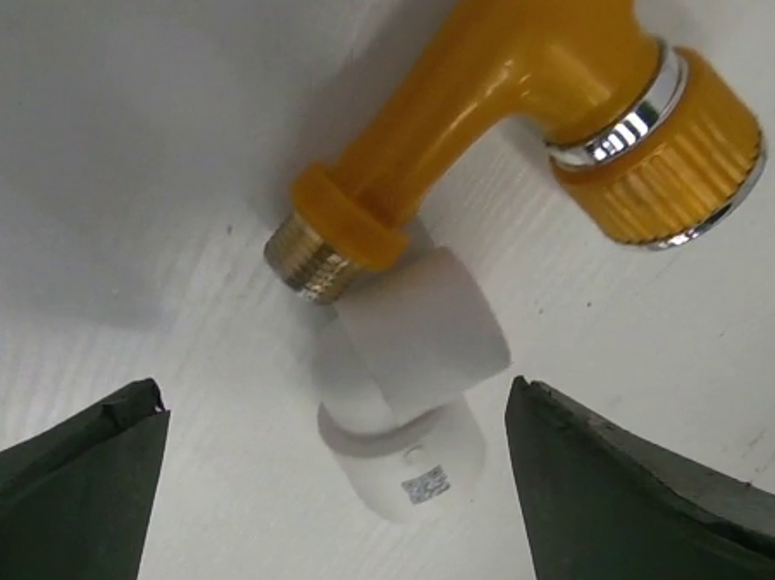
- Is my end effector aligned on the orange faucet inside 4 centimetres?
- No.
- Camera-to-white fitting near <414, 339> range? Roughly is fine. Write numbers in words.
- Fourteen centimetres.
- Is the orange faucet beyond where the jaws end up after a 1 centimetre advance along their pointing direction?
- Yes.
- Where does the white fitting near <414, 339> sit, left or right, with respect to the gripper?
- Right.
